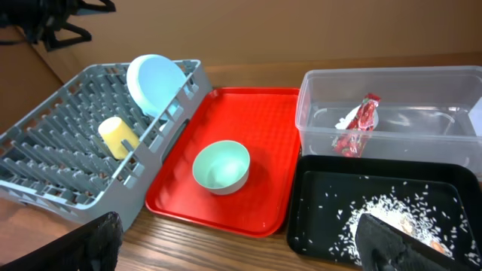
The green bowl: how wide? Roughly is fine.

0.11m

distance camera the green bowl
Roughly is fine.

0.54m

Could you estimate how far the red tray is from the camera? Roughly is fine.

0.64m

